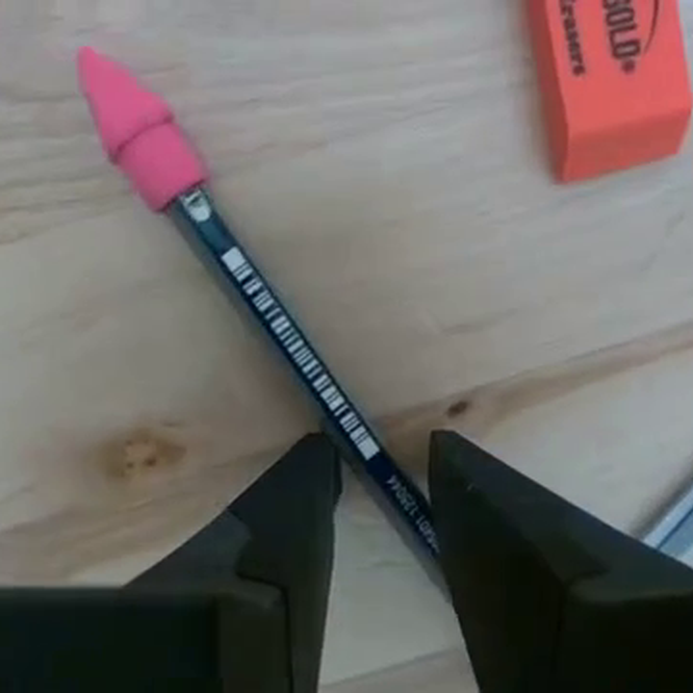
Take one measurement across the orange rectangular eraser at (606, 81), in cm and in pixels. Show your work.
True span ≈ 2.2 cm
Opposite edges: (540, 92), (688, 69)
Apparent span = √((688 − 540)² + (92 − 69)²) = 150 px
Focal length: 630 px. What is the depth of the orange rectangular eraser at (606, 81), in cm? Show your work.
Distance = focal length × true span ÷ apparent span = 630 × 2.2 ÷ 150 = 9.2 cm
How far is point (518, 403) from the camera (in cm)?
11.0
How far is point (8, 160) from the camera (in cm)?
10.0
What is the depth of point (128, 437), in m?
0.109
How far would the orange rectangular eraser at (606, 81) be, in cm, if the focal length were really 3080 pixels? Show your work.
Distance = focal length × true span ÷ apparent span = 3080 × 2.2 ÷ 150 = 45.2 cm
